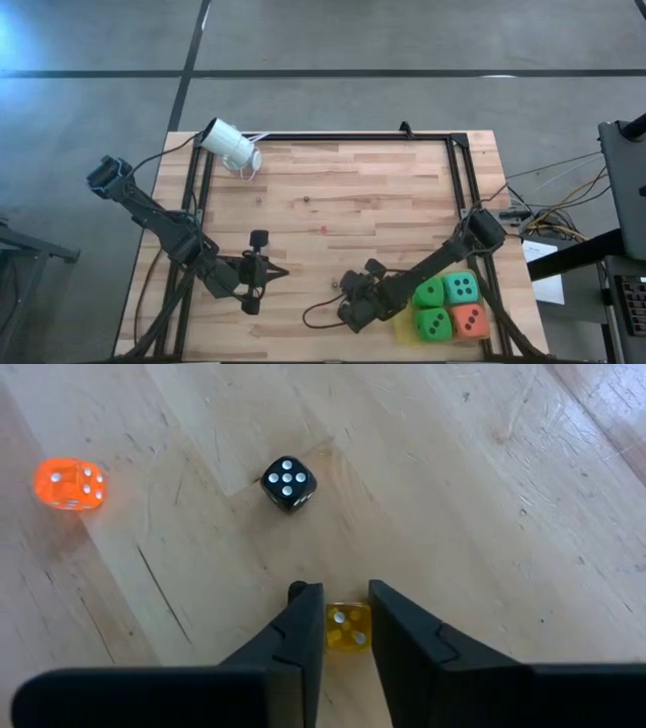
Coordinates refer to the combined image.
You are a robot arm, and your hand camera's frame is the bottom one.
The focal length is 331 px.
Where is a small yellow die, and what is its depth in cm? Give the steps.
Location: (347, 624)
Endpoints: (348, 603), (348, 651)
Apparent size = 651 - 603 = 48 px
Real size ~ 1.5 cm
Distance = focal length * real size / apparent size = 331 * 1.5 / 48 = 10.3 cm
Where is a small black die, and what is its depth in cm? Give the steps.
Location: (289, 483)
Endpoints: (270, 464), (306, 500)
Apparent size = sqrt((306 - 270)**2 + (500 - 464)**2) = 51 px
Real size ~ 1.6 cm
Distance = focal length * real size / apparent size = 331 * 1.6 / 51 = 10.4 cm
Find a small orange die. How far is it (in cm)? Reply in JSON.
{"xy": [69, 483], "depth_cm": 10.3}
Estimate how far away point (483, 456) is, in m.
0.12
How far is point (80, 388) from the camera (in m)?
0.12
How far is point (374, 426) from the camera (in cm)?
12.1
